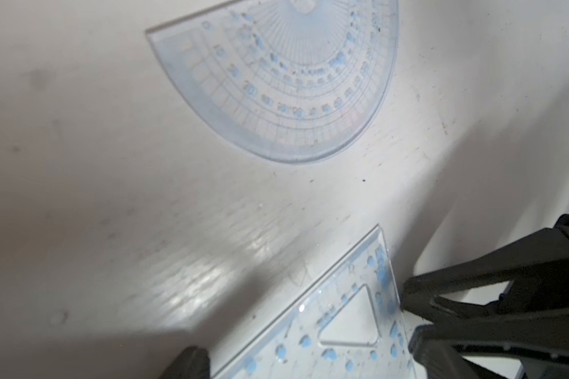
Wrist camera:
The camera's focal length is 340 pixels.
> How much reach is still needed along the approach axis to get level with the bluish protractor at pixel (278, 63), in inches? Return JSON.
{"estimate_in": 2.0}
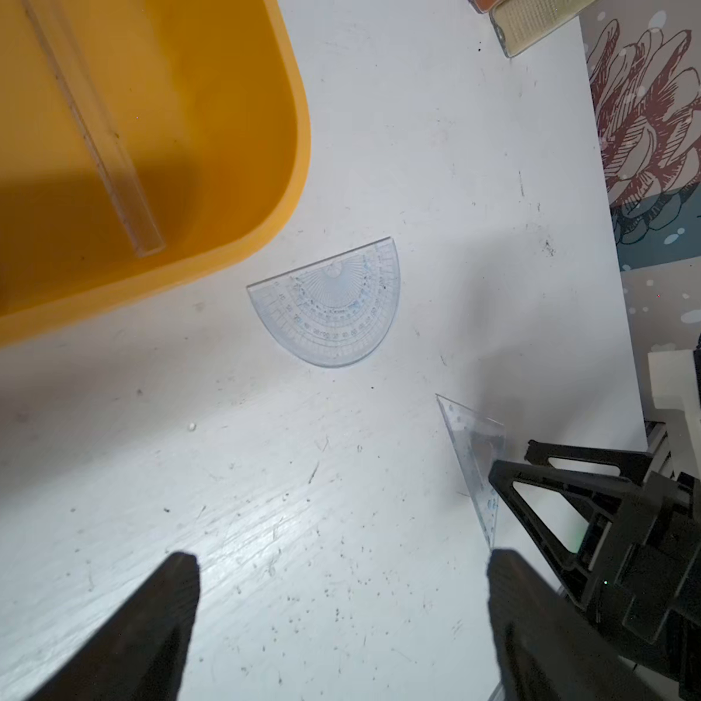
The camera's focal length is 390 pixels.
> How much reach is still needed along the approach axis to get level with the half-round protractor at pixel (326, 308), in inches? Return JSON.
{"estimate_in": 5.4}
